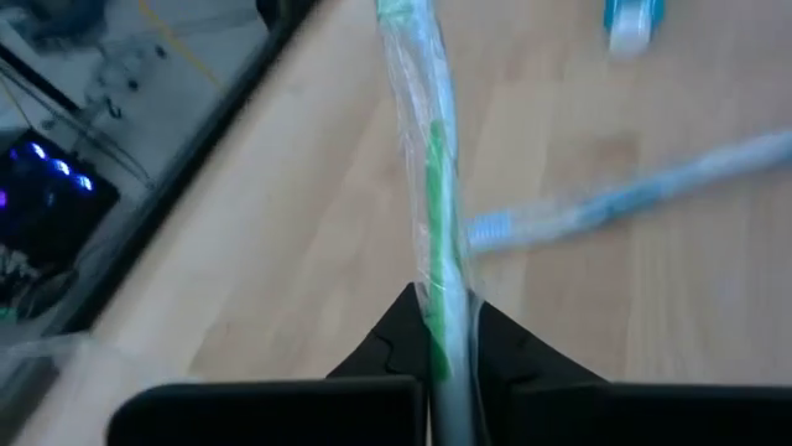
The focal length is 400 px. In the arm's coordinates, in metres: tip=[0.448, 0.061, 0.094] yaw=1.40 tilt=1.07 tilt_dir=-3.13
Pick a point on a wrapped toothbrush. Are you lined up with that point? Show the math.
Wrapped toothbrush: pixel (442, 325)
Going straight down, the gripper lands at: (488, 395)
Gap right in the image ≈ 0.005 m (measured in the arm's xy plane; from this camera angle, the point appears left of the landing spot)
Gap up in the image ≈ -0.018 m (measured in the arm's xy plane; from this camera angle, the point appears above the landing spot)
Image right, in the arm's axes = (cos(yaw), sin(yaw)) = (cos(1.40), sin(1.40)) = (0.170, 0.985)
Image up, in the arm's axes = (-sin(yaw), cos(yaw)) = (-0.985, 0.170)
Move = gap right × image right + gap up × image up = 0.005 × (0.170, 0.985) + (-0.018) × (-0.985, 0.170) = (0.019, 0.002) m
Target = tip + move = (0.448, 0.061) + (0.019, 0.002) = (0.467, 0.063) m
Length of the move = √(0.019² + 0.002²) = 0.019 m
Lined up (within 0.02 m)? 0.019 < 0.02, so yes
